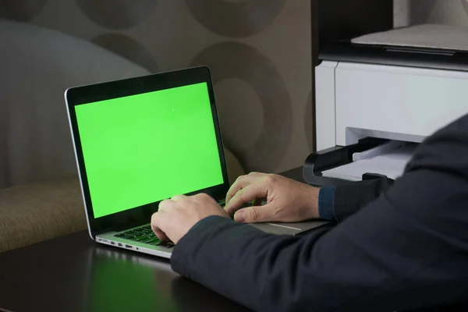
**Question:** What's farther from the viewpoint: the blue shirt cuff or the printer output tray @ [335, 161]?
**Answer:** The farther one is the printer output tray.

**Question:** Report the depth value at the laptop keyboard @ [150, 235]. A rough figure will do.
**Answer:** It's about 1.7 meters away.

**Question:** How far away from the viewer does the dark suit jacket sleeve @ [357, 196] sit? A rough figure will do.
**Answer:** The depth is 1.7 meters.

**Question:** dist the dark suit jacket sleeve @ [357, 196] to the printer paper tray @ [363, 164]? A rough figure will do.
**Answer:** approx 0.3 meters

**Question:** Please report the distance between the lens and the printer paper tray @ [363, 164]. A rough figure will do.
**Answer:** About 2.0 meters.

